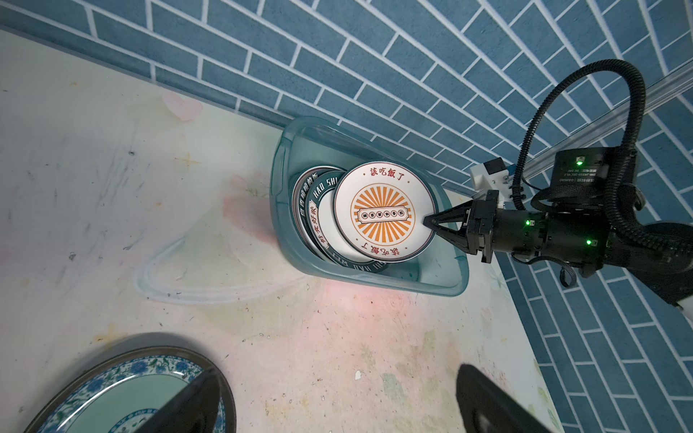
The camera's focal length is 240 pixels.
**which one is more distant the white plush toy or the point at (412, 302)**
I'd need a view that shows the white plush toy, and this one doesn't.

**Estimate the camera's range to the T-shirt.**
I don't see the T-shirt anywhere in the frame.

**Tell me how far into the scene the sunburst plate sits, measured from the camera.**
Depth: 0.394 m.

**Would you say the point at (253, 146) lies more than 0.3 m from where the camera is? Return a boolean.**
True

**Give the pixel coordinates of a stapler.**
I can't spot any stapler.

